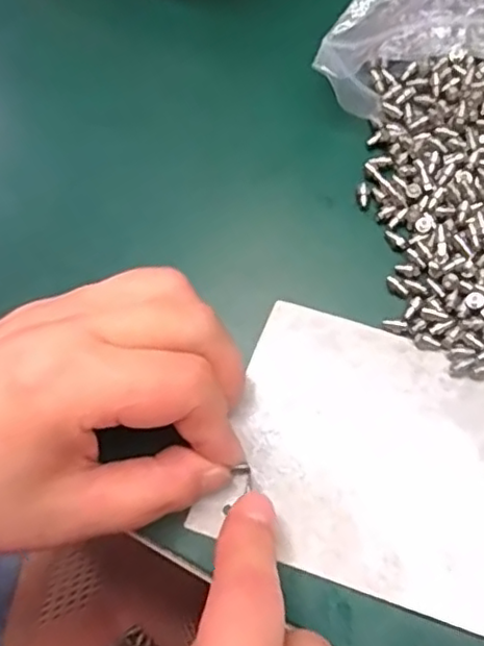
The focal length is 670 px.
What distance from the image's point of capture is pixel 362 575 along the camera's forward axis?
215 millimetres

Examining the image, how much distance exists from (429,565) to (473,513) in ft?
0.07

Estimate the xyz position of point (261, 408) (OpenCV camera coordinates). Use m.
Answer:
(0.008, 0.031, 0.244)

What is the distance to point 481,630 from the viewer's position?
0.648 ft

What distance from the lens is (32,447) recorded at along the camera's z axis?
19.3cm

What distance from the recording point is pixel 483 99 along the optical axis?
267 mm

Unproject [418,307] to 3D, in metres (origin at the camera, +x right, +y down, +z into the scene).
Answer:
(0.066, -0.005, 0.244)

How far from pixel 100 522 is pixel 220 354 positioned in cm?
6.2

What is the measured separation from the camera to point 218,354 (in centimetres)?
21.7

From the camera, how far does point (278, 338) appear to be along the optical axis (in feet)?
0.83

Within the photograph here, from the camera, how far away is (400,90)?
11.03 inches

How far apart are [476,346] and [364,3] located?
0.486ft

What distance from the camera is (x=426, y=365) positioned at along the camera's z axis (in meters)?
0.24

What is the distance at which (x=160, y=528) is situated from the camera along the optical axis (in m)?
0.23

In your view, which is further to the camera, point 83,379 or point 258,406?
point 258,406

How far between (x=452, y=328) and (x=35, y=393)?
0.465 feet

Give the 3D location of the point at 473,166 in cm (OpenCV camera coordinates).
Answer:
(9.3, -6.3, 26.0)

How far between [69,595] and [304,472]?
0.24 m

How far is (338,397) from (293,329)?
0.03 metres
